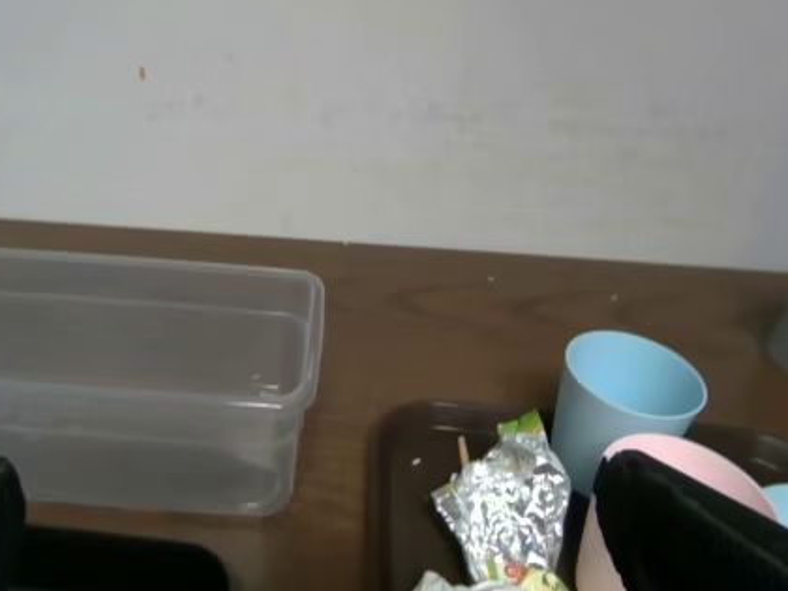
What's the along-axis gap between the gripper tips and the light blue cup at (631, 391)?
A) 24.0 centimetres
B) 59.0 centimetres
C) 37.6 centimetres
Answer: A
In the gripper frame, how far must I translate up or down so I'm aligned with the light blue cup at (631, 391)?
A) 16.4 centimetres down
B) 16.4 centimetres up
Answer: A
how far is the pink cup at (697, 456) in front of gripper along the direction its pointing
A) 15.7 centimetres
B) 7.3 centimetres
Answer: A
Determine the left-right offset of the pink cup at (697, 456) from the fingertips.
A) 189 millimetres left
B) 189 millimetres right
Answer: B
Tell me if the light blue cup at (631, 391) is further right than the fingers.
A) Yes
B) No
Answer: A
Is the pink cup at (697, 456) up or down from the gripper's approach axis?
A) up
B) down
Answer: B
